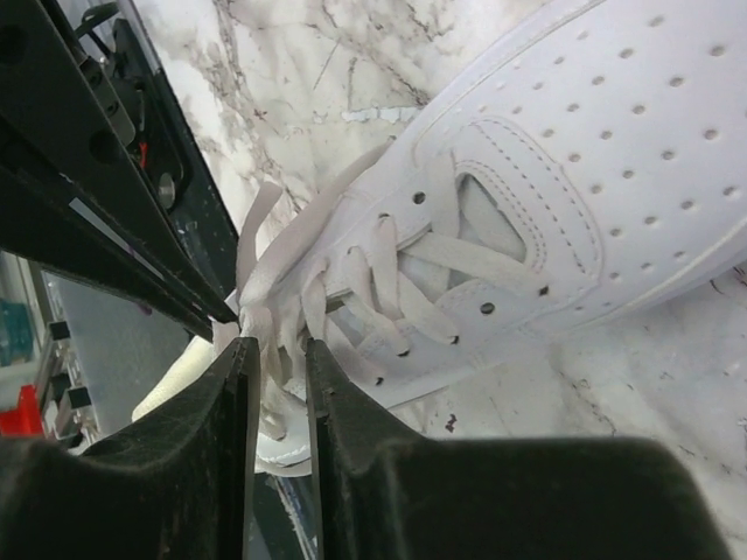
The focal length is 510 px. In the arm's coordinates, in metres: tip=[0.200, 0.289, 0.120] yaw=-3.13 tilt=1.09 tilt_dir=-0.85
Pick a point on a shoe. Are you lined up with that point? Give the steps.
Shoe: at (576, 187)
Spot straight below the gripper: (487, 304)
Gap right in the image ≈ 0.062 m
Gap up in the image ≈ 0.045 m
Image right, in the arm's axes = (cos(yaw), sin(yaw)) = (cos(-3.13), sin(-3.13)) = (-1.000, -0.012)
Image up, in the arm's axes = (-sin(yaw), cos(yaw)) = (0.012, -1.000)
Move = gap right × image right + gap up × image up = 0.062 × (-1.000, -0.012) + 0.045 × (0.012, -1.000) = (-0.061, -0.046) m
New position = tip + move = (0.200, 0.289) + (-0.061, -0.046) = (0.139, 0.243) m
Distance to move = √((-0.061)² + (-0.046)²) = 0.076 m
Lined up (within 0.02 m)? 0.076 ≥ 0.02, so no
